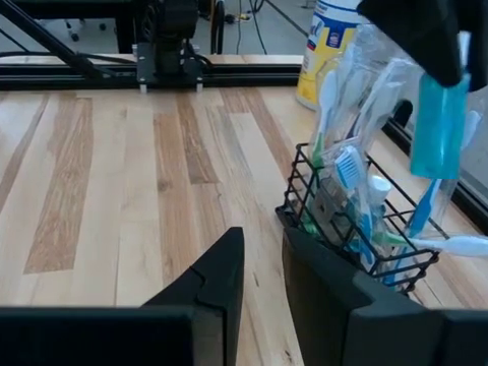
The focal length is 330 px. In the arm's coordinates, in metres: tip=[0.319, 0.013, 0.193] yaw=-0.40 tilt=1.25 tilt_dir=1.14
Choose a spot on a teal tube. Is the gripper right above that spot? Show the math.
Teal tube: pixel (437, 122)
Where the gripper would land: below the image
Offset right in the image ≈ 0.118 m
Offset up in the image ≈ 0.109 m
Image right, in the arm's axes = (cos(yaw), sin(yaw)) = (cos(-0.40), sin(-0.40)) = (0.921, -0.389)
Image up, in the arm's axes = (-sin(yaw), cos(yaw)) = (0.389, 0.921)
Move = offset right · image right + offset up · image up = 0.118 · (0.921, -0.389) + 0.109 · (0.389, 0.921) = (0.151, 0.054) m
New position = tip + move = (0.319, 0.013) + (0.151, 0.054) = (0.470, 0.067) m
Length of the move = √(0.151² + 0.054²) = 0.160 m
Lined up (within 0.02 m)? 0.160 ≥ 0.02, so no
